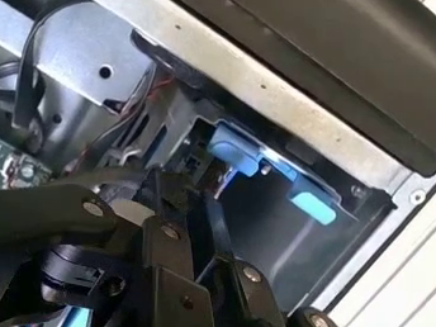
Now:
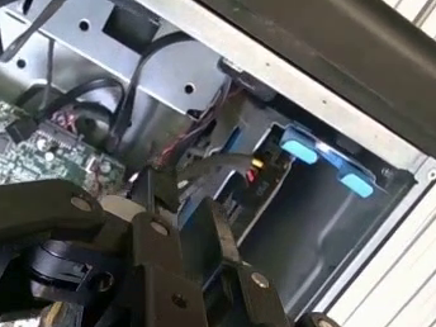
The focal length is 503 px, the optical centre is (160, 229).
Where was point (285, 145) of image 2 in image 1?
[215, 148]
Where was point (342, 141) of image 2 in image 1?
[294, 146]
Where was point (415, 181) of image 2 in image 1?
[393, 206]
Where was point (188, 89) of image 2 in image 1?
[104, 72]
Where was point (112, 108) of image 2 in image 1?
hidden
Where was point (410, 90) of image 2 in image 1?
[388, 76]
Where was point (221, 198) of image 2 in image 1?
hidden
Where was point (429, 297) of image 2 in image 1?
out of view
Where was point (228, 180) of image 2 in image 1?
hidden
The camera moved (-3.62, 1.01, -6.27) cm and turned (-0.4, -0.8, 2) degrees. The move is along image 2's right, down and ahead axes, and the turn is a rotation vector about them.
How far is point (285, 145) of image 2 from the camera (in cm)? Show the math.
In image 1: (215, 148)
Lens distortion: small
Without the rotation = (215, 148) rotated by (0.4, 0.8, -2) degrees = (219, 142)
Disparity in x = 219 − 285 = -66 px
Pixels from centre = 219 − 160 = 59 px
Depth = (focal length × move right − pixels from centre × move ahead) / disparity = (503 × (-3.62) − 59 × (-6.27)) / (-66) = (-1820.86 − (-369.93)) / (-66) = -1450.93 / (-66) = 22.0 cm
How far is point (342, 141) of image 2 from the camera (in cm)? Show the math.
In image 1: (294, 146)
Lens distortion: small
Without the rotation = (294, 146) rotated by (0.4, 0.8, -2) degrees = (299, 137)
Disparity in x = 299 − 342 = -43 px
Pixels from centre = 299 − 160 = 139 px
Depth = (focal length × move right − pixels from centre × move ahead) / disparity = (503 × (-3.62) − 139 × (-6.27)) / (-43) = (-1820.86 − (-871.53)) / (-43) = -949.33 / (-43) = 22.1 cm
